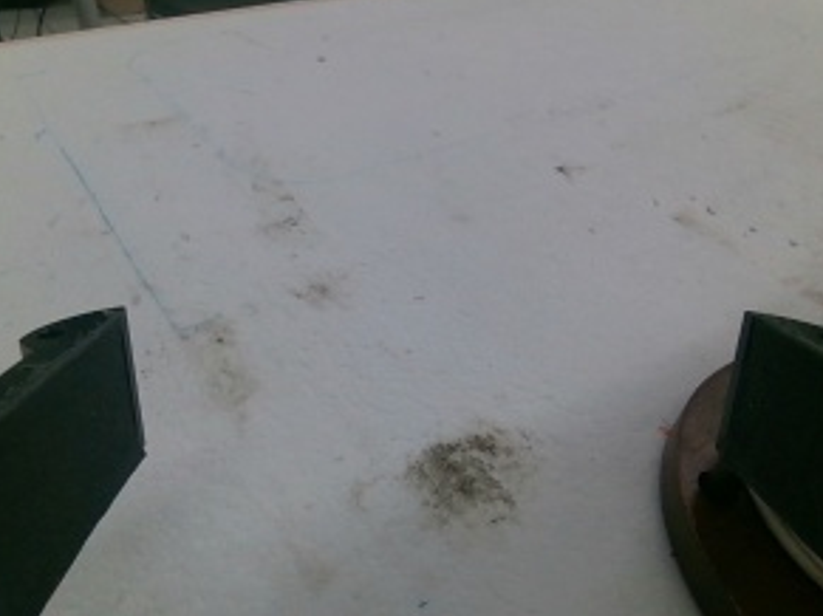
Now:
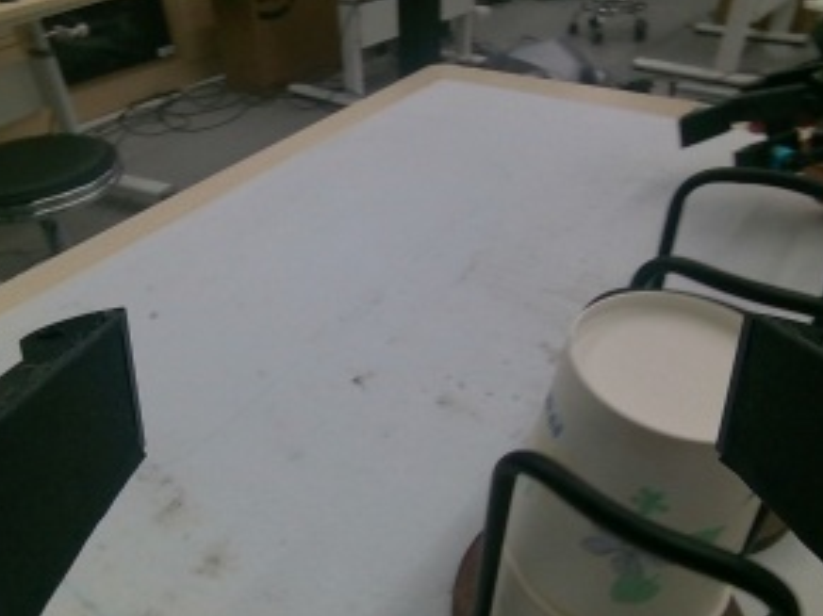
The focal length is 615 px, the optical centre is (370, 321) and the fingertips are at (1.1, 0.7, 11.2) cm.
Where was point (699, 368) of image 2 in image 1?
out of view
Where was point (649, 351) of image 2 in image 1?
out of view
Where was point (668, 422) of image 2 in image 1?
out of view
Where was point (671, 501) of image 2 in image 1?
out of view
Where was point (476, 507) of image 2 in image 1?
[718, 343]
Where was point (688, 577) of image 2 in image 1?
out of view
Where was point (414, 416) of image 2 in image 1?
[638, 223]
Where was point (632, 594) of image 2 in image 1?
out of view
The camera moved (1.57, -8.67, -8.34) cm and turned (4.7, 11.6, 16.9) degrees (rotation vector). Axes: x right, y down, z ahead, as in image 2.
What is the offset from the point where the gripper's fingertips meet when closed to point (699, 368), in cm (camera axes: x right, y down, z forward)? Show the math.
Match in image 1: out of view, so can't triangulate
Depth ≈ 14.9 cm
Right of the camera = (x − centre x) × depth / focal length = (699 − 370) × 14.9 / 615 = 8.0 cm
Down from the camera = (y − centre y) × depth / focal length = (368 − 321) × 14.9 / 615 = 1.1 cm
From the fingertips = (right, down, depth) − fingertips = (8.0, 1.1, 14.9) − (1.1, 0.7, 11.2) = (6.9, 0.4, 3.7) cm
Between the fingers? no
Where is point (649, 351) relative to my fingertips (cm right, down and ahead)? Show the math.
Match in image 1: out of view, so can't triangulate
Depth ≈ 15.4 cm
Right of the camera = (x − centre x) × depth / focal length = (649 − 370) × 15.4 / 615 = 7.0 cm
Down from the camera = (y − centre y) × depth / focal length = (351 − 321) × 15.4 / 615 = 0.8 cm
From the fingertips = (right, down, depth) − fingertips = (7.0, 0.8, 15.4) − (1.1, 0.7, 11.2) = (5.9, 0.1, 4.2) cm
Between the fingers? no
